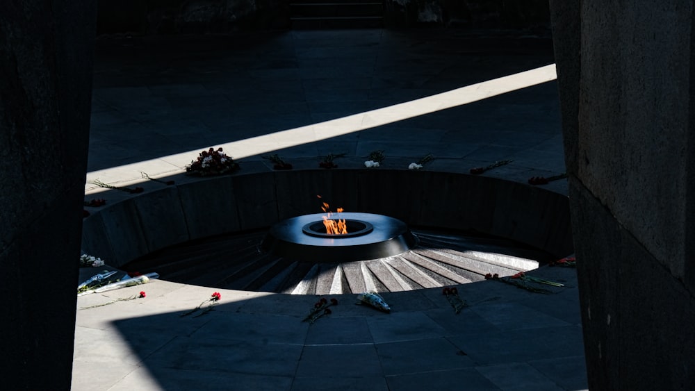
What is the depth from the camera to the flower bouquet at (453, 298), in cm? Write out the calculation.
Edges: (444, 287), (460, 312)
Real span across the line of sight ≈ 27.6 cm
Apparent span = √((460 − 444)² + (312 − 287)²) = 30 px
Focal length ≈ 860 px
Depth = focal length × real span / apparent span = 860 × 27.6 / 30 = 791.2 cm
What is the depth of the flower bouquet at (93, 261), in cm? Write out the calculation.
Edges: (79, 261), (104, 261)
Real span across the line of sight ≈ 26.7 cm
Apparent span = 104 − 79 = 25 px
Depth = focal length × real span / apparent span = 860 × 26.7 / 25 = 918.5 cm
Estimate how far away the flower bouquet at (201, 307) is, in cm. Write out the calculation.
Edges: (182, 317), (219, 292)
Real span across the line of sight ≈ 40.5 cm
Apparent span = √((219 − 182)² + (317 − 292)²) = 45 px
Depth = focal length × real span / apparent span = 860 × 40.5 / 45 = 774.0 cm
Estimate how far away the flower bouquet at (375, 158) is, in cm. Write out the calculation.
Edges: (364, 160), (383, 160)
Real span across the line of sight ≈ 28.4 cm
Apparent span = 383 − 364 = 19 px
Depth = focal length × real span / apparent span = 860 × 28.4 / 19 = 1285.5 cm
